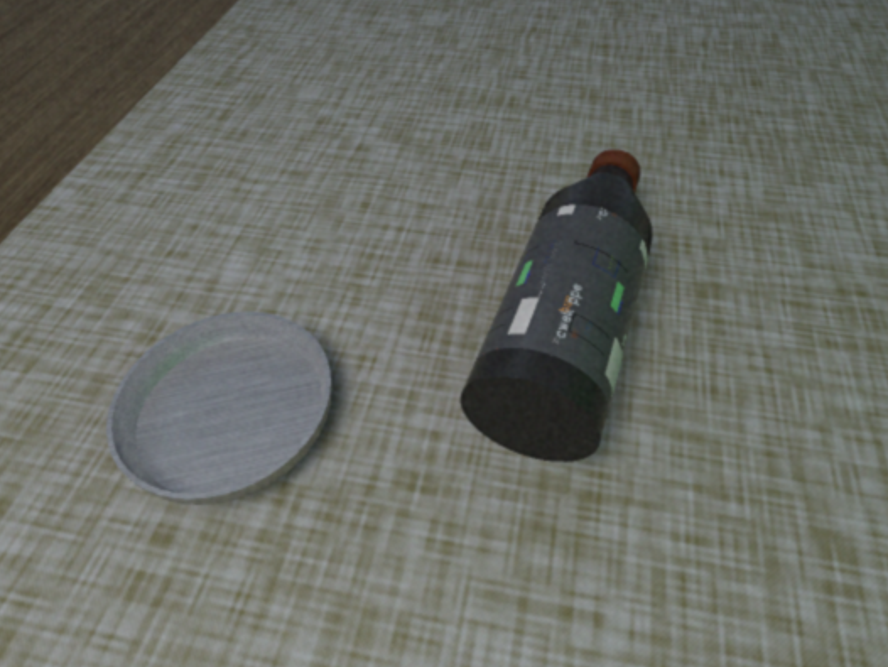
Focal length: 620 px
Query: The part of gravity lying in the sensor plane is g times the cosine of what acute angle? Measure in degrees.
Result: 52
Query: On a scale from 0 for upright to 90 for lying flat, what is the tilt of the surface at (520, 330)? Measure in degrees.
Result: 66
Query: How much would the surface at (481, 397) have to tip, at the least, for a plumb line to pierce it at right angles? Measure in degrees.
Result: 90
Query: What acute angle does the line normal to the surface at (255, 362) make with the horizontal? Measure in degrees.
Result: 90
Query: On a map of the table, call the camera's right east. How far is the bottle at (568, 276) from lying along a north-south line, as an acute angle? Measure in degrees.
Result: 25
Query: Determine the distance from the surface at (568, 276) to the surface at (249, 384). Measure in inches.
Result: 6.5
